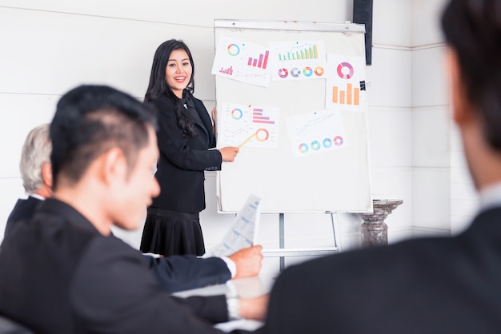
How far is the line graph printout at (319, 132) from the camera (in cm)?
536.0
